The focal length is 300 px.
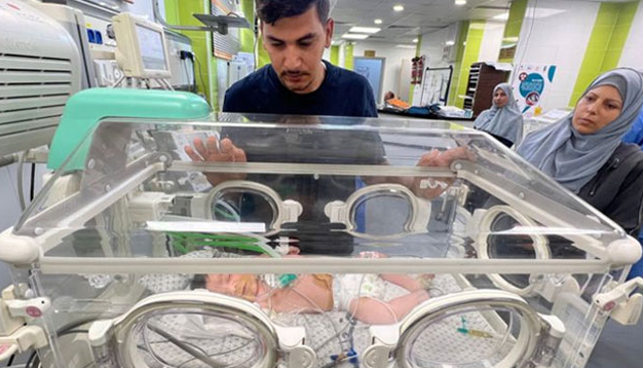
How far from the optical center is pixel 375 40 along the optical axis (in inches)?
398

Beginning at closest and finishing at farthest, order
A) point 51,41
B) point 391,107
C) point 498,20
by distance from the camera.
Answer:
1. point 51,41
2. point 498,20
3. point 391,107

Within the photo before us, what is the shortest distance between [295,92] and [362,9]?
17.6ft

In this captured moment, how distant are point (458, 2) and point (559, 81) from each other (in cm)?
207

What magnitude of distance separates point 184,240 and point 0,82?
0.46 m

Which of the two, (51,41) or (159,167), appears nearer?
(51,41)

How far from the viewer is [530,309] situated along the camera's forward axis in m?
0.50

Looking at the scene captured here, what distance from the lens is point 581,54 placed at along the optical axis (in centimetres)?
494

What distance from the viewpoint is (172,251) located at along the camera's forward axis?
17.7 inches

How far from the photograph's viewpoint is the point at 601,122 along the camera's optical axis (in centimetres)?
137

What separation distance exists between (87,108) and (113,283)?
38 cm

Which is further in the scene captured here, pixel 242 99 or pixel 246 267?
pixel 242 99

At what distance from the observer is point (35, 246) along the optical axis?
38cm

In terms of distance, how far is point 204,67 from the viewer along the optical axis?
8.60 feet

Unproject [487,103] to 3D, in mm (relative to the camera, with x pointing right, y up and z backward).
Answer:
(2810, 1379, -5308)

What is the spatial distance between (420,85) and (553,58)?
12.4 ft

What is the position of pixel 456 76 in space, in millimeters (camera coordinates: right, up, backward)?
(3045, 2446, -7031)

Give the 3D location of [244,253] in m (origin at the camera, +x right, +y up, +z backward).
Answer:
(-0.12, -0.11, -0.46)

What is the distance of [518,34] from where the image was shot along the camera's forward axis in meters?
4.84

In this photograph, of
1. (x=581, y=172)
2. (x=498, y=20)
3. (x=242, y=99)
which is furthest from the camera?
(x=498, y=20)

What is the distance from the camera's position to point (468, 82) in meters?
6.26

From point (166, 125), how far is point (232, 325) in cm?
60

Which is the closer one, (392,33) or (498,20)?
(498,20)
